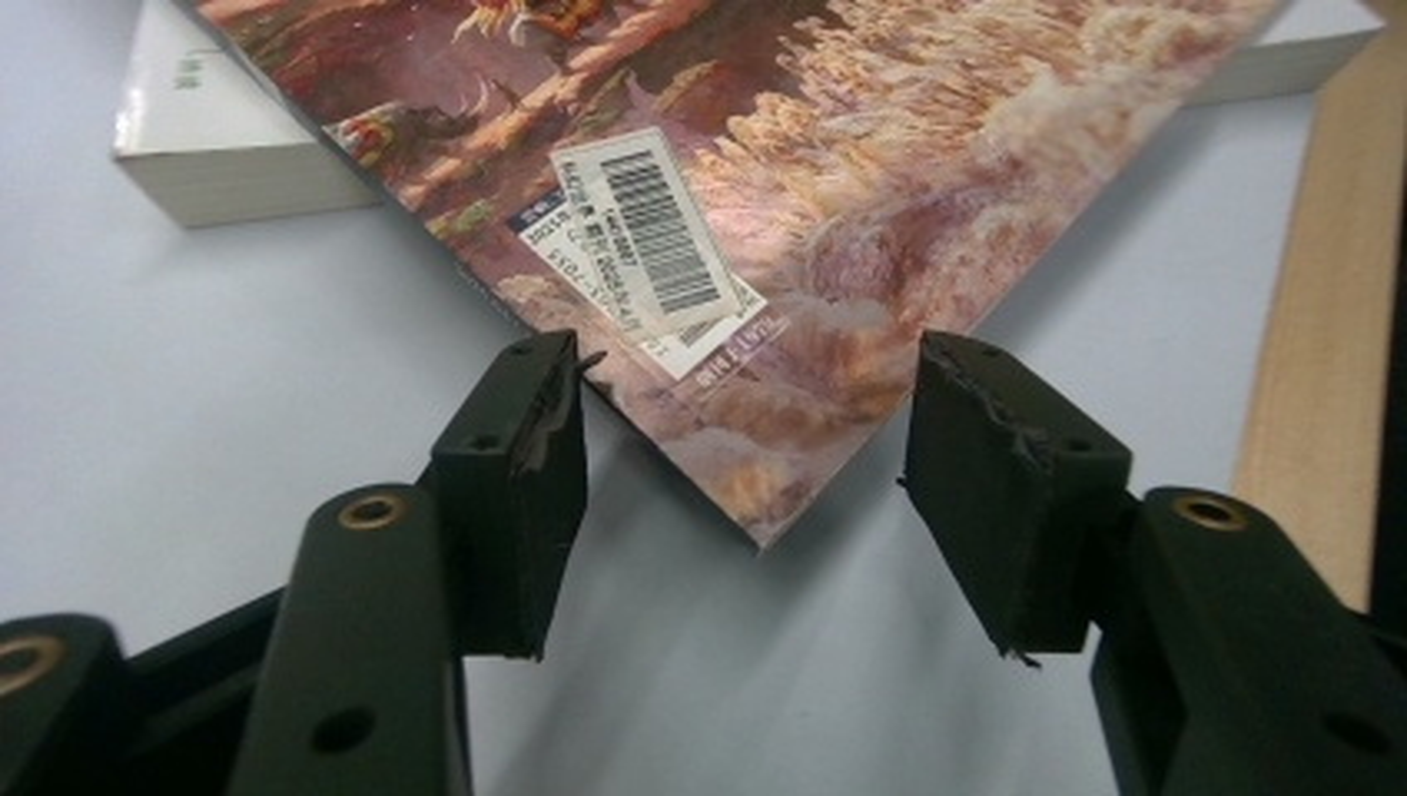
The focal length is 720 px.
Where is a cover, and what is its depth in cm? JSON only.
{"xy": [890, 137], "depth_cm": 12.9}
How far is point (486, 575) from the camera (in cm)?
7.0
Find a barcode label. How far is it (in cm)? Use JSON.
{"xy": [648, 240], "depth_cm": 10.8}
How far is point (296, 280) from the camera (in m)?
0.133
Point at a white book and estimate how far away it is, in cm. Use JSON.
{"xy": [217, 150], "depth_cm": 12.2}
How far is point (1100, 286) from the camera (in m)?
0.143
